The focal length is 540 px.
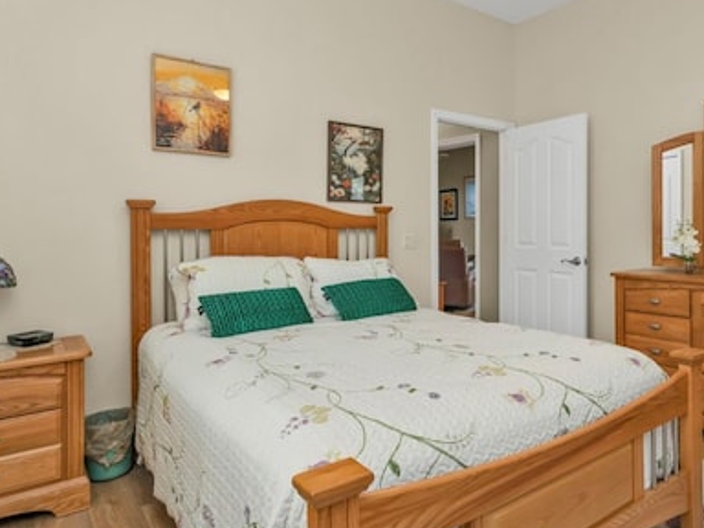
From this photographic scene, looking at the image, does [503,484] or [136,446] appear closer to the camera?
[503,484]

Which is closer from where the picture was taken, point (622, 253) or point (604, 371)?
point (604, 371)

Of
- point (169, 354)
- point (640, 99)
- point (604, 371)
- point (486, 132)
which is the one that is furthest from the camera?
point (486, 132)

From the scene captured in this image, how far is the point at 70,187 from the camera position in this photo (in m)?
2.84

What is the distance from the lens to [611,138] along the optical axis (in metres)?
3.79

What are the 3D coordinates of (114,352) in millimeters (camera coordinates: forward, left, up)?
(2985, 1202, -451)

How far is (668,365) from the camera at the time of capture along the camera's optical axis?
3027 mm

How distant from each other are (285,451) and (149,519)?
1.36m

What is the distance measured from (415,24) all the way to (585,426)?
3317 mm

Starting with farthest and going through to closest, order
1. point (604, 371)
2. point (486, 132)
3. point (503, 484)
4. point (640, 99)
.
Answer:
point (486, 132) > point (640, 99) > point (604, 371) > point (503, 484)

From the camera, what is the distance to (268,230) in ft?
11.0

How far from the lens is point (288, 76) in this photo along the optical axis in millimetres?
3439

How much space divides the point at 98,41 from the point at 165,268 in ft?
3.98

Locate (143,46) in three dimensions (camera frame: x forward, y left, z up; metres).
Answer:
(2.98, 1.09, 1.17)

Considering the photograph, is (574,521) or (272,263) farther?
(272,263)

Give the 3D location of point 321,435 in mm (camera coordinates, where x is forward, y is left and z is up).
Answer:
(1354, 65, -416)

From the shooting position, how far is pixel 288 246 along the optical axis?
343 centimetres

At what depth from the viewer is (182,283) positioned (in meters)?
2.86

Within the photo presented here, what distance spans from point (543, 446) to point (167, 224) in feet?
7.64

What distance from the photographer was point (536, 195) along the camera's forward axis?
423 centimetres

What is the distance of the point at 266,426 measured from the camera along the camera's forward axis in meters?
1.47

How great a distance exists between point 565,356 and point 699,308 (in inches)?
60.1

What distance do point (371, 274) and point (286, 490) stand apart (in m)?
2.12
